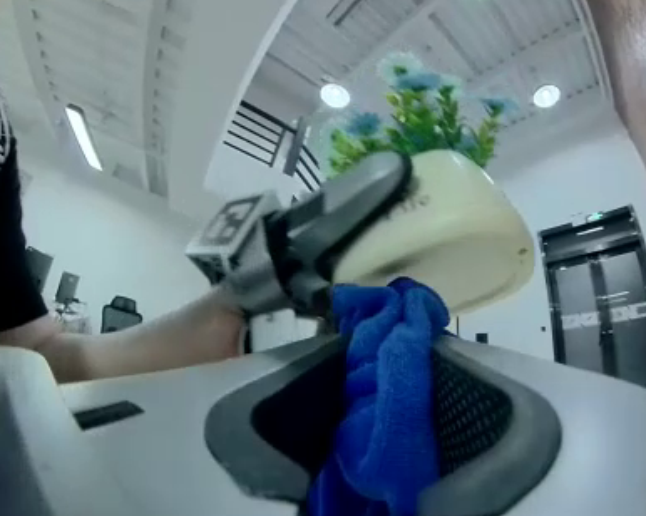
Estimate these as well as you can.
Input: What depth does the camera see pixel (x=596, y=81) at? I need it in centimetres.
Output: Close to 236.2 centimetres.
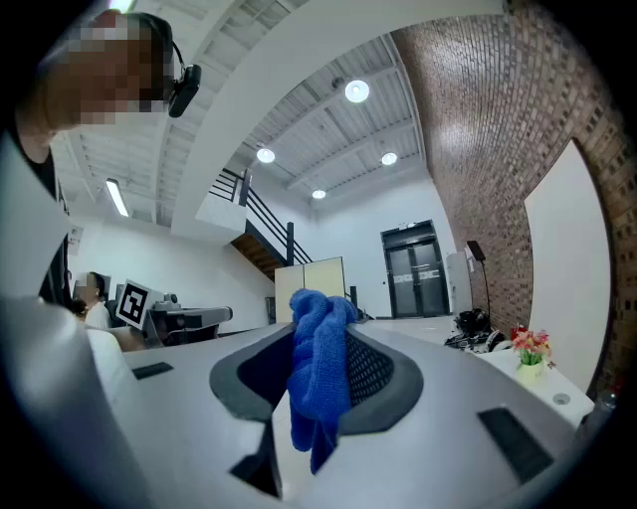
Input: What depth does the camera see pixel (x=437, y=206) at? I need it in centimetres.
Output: Close to 427.8 centimetres.
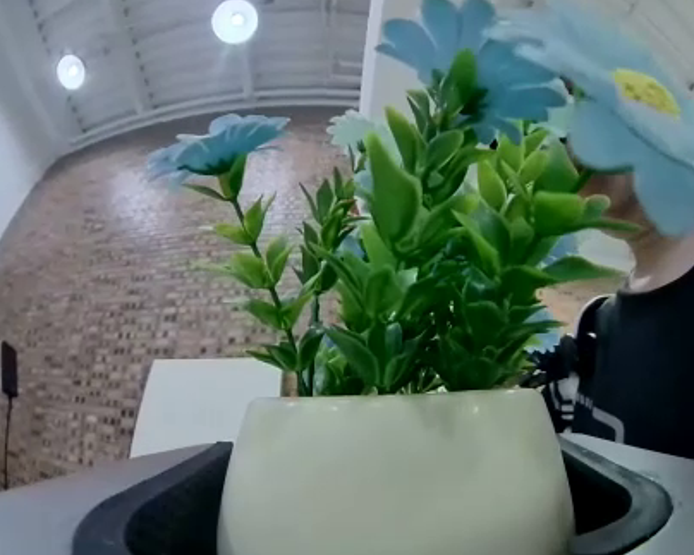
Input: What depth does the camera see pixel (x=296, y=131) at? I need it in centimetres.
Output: Close to 317.9 centimetres.
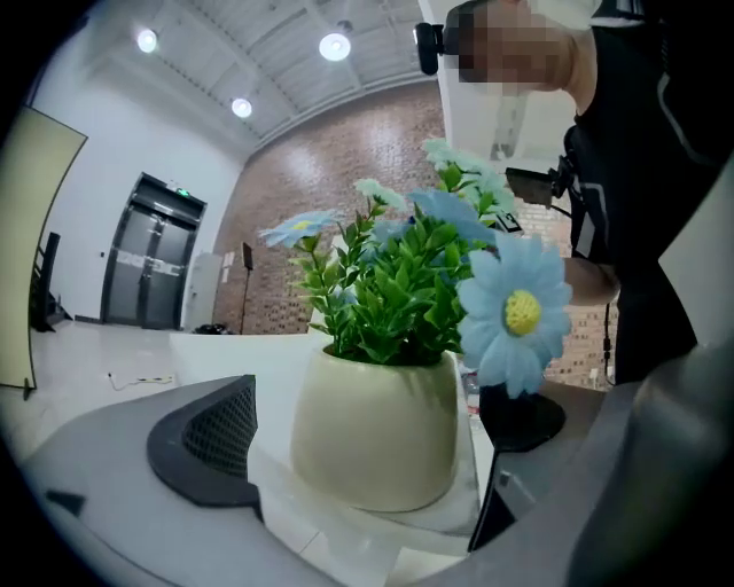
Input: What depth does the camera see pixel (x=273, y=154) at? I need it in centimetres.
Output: Close to 322.5 centimetres.
